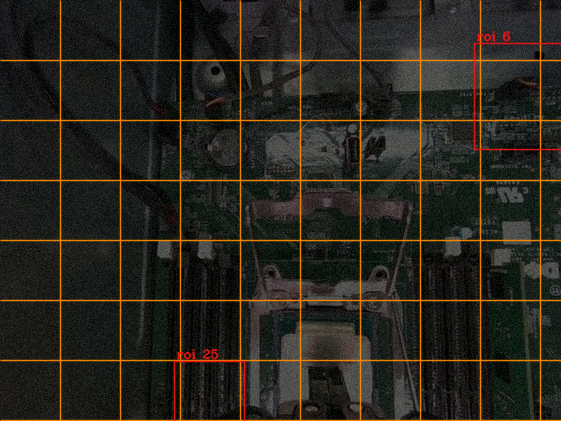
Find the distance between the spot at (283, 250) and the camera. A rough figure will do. 0.18 metres
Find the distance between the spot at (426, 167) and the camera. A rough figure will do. 0.18 metres
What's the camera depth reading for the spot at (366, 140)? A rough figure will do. 0.18 metres
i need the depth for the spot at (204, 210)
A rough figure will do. 0.19 metres
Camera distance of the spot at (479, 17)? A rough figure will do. 0.20 metres
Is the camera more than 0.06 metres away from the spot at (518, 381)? Yes
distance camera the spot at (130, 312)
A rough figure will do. 0.17 metres
